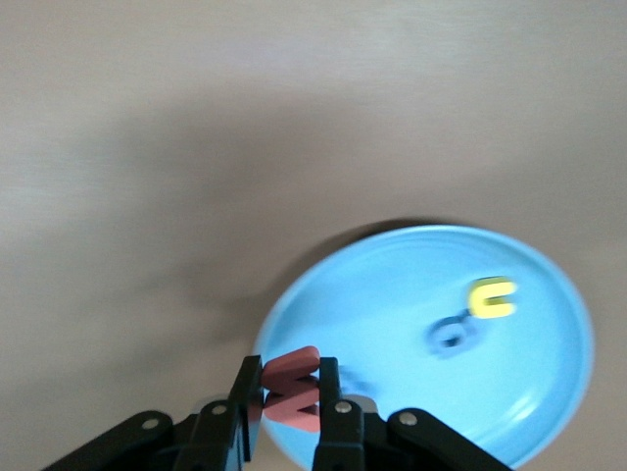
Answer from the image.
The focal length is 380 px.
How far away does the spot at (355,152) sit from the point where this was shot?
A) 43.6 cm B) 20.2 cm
B
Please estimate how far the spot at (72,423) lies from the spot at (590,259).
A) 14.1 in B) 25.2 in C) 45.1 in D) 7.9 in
A
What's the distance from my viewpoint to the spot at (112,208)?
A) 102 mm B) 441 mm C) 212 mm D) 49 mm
C
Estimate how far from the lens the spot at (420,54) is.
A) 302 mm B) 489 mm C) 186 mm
C
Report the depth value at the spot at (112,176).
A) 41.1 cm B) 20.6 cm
B
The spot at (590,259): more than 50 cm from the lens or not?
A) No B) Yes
A
